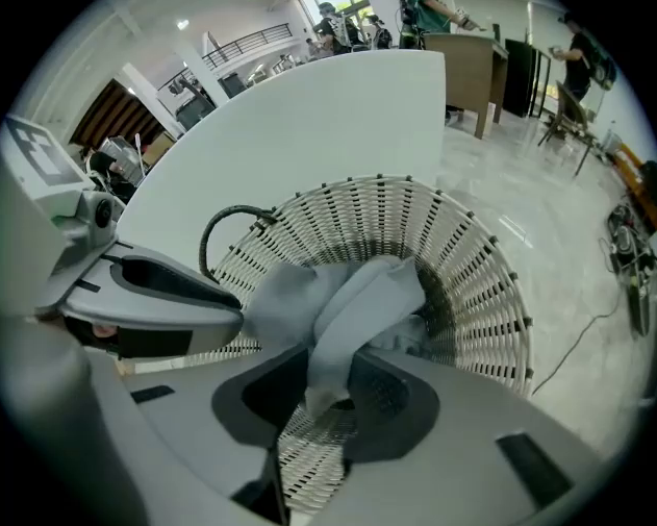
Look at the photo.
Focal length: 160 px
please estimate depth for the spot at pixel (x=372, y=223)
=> approx. 26.3 centimetres
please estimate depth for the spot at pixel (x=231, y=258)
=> approx. 21.5 centimetres
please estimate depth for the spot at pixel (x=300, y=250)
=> approx. 29.3 centimetres
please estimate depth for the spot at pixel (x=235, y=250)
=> approx. 21.5 centimetres
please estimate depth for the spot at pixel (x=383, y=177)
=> approx. 19.2 centimetres
